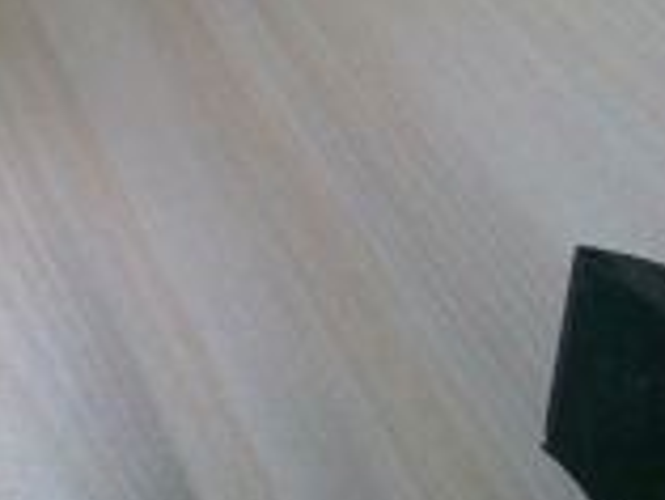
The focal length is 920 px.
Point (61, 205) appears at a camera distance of 0.17 metres.
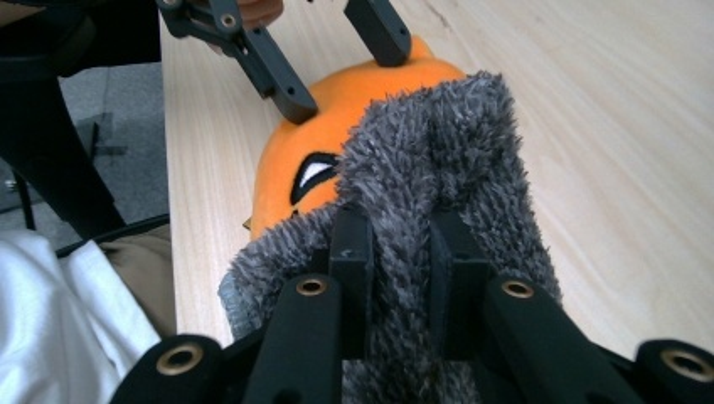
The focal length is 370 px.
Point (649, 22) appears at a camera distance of 0.32 metres.
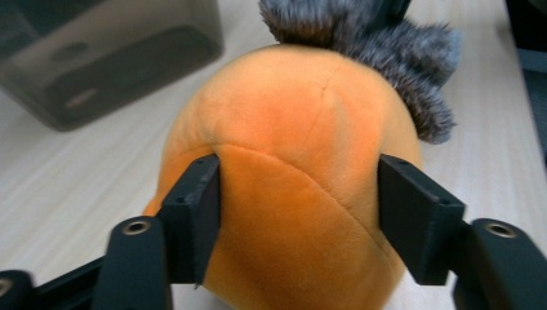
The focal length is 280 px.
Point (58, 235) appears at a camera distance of 0.20 metres.
